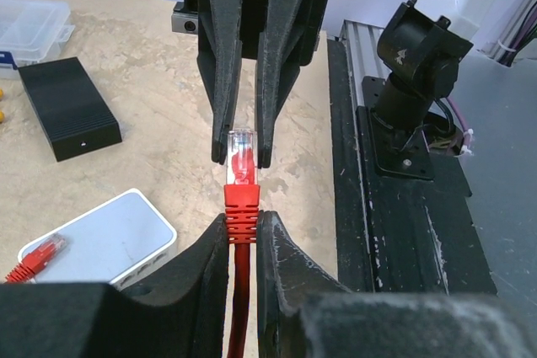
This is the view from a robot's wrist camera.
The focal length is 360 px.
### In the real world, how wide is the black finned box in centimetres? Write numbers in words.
seven centimetres

